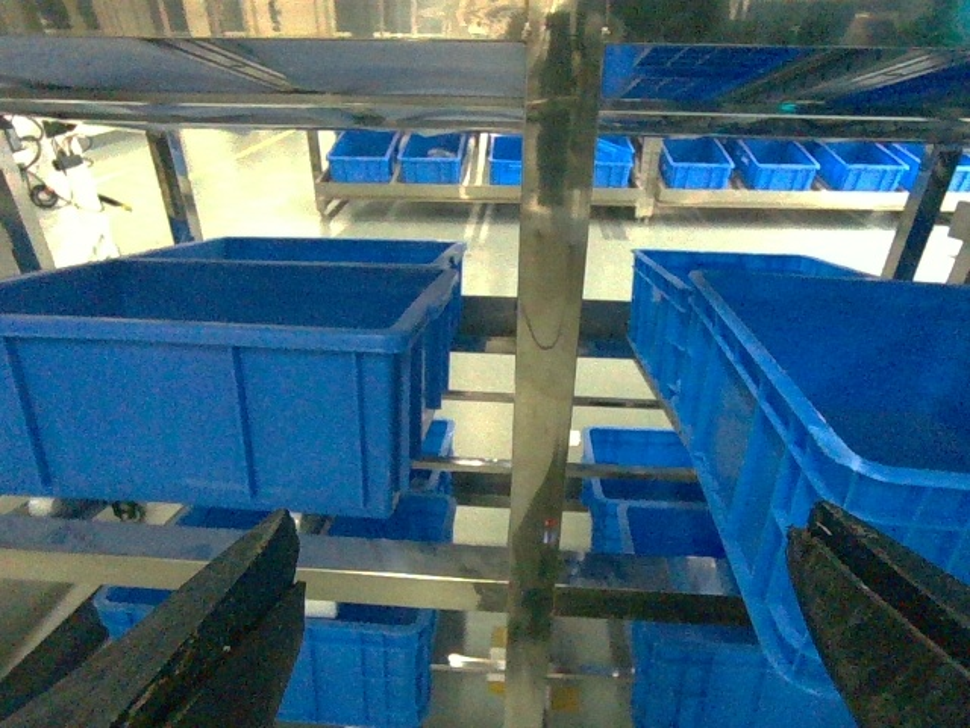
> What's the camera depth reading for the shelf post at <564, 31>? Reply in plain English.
It's 11.4 inches away.
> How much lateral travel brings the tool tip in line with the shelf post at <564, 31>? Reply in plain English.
About 0.9 inches right.
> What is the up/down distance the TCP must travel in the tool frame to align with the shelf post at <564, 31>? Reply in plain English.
Around 2.6 inches up, I think.
